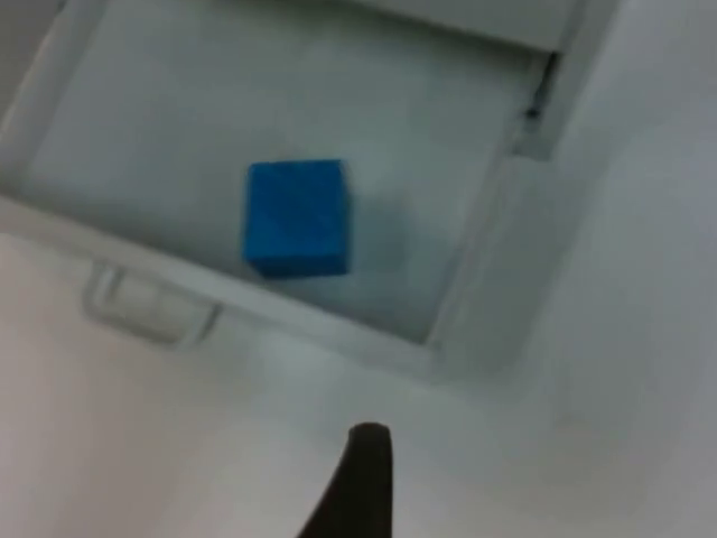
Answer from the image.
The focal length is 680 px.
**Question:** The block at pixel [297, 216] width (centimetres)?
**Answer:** roughly 5.4 cm

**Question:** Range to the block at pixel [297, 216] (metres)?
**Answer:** roughly 0.348 m

